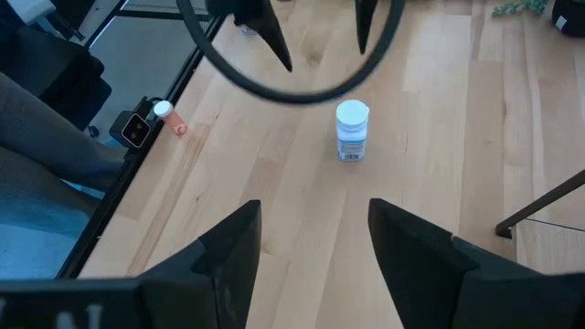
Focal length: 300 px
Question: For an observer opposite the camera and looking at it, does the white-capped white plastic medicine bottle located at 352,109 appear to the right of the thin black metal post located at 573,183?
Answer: yes

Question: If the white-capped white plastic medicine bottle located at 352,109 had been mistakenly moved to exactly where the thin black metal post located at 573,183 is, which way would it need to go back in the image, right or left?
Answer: left

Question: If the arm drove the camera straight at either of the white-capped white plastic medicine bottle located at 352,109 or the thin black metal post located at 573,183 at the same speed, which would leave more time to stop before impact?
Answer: the white-capped white plastic medicine bottle

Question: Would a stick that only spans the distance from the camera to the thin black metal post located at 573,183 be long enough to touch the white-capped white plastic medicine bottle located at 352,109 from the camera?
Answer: no

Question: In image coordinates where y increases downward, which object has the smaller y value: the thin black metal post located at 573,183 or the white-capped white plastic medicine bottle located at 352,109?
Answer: the white-capped white plastic medicine bottle

